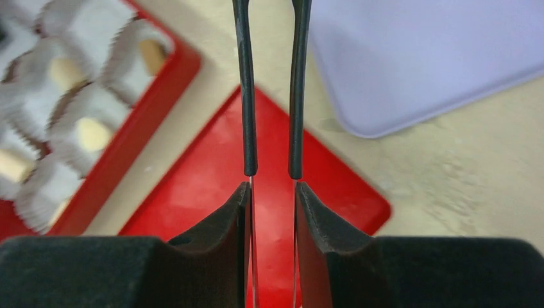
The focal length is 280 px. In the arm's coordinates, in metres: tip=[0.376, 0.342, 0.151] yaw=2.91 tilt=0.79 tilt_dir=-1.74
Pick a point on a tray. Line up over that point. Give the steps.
Tray: pixel (199, 183)
Spot straight below the gripper: (284, 159)
Error right in the image ≈ -0.088 m
Error up in the image ≈ -0.025 m
Image right, in the arm's axes = (cos(yaw), sin(yaw)) = (cos(2.91), sin(2.91)) = (-0.973, 0.230)
Image up, in the arm's axes = (-sin(yaw), cos(yaw)) = (-0.230, -0.973)
Move = error right · image right + error up · image up = -0.088 · (-0.973, 0.230) + (-0.025) · (-0.230, -0.973) = (0.091, 0.004) m
Goal = tip + move = (0.376, 0.342) + (0.091, 0.004) = (0.467, 0.346) m
Distance to move = √(0.091² + 0.004²) = 0.091 m
Lined up to begin with (within 0.02 m)? 0.091 ≥ 0.02, so no
